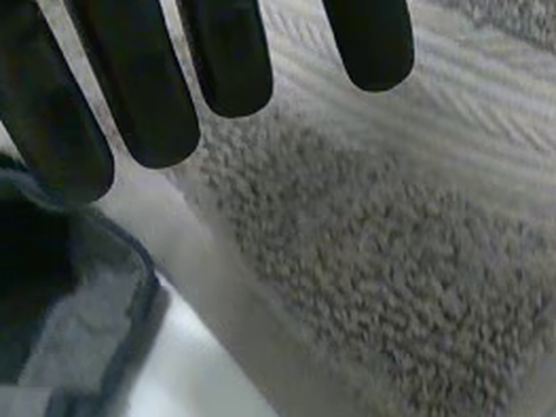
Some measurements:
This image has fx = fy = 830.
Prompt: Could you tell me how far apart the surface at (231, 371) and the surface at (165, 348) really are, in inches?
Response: approx. 0.8 inches

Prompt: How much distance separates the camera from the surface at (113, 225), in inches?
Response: approx. 8.8 inches

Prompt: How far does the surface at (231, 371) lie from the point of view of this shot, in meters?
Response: approx. 0.191 meters

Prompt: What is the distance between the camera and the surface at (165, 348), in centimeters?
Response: approx. 20.4 centimeters

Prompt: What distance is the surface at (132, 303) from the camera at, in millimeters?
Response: approx. 211 millimeters

